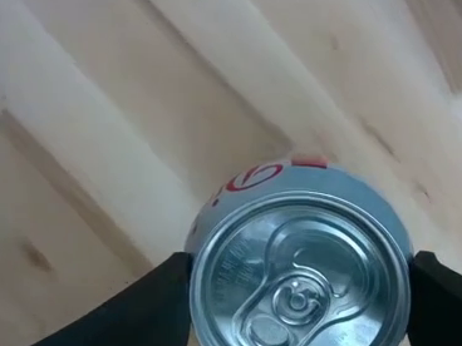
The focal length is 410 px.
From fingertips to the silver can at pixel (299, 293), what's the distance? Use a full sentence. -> The distance separating the silver can at pixel (299, 293) from the fingertips is 0.3 in.
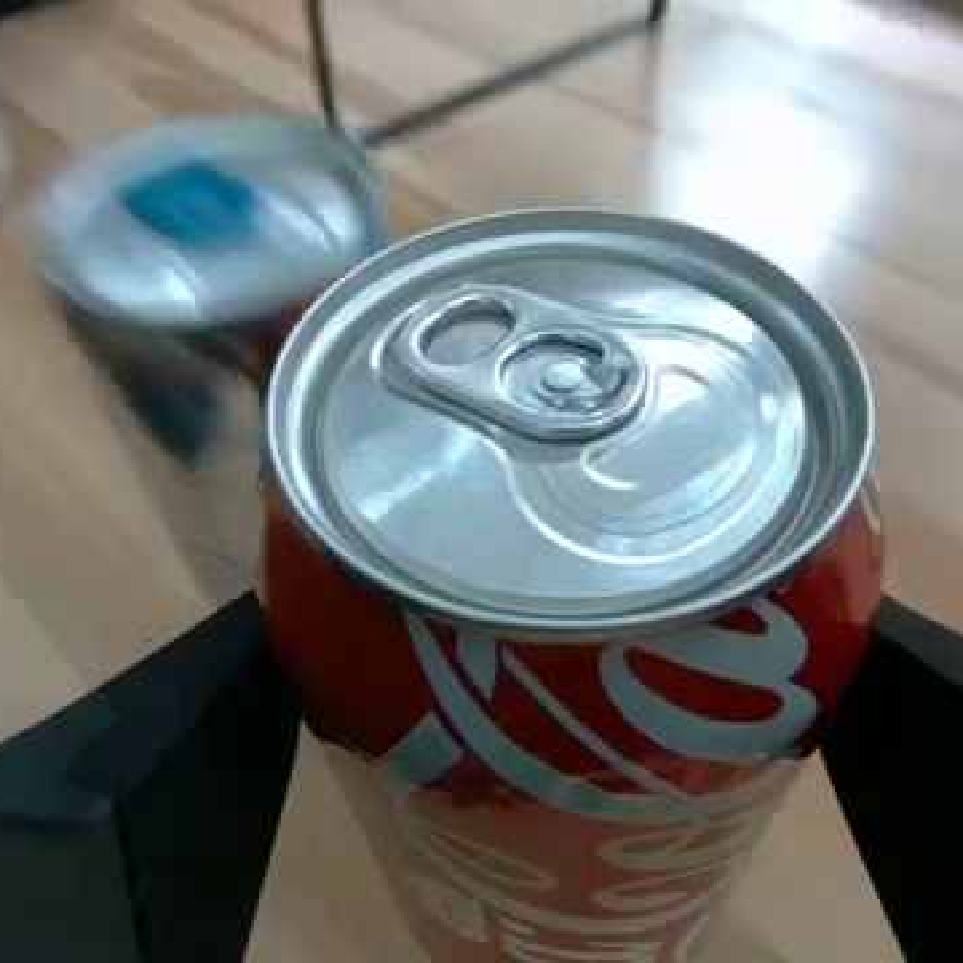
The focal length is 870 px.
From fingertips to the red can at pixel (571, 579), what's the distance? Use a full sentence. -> The distance separating the red can at pixel (571, 579) from the fingertips is 1.5 in.
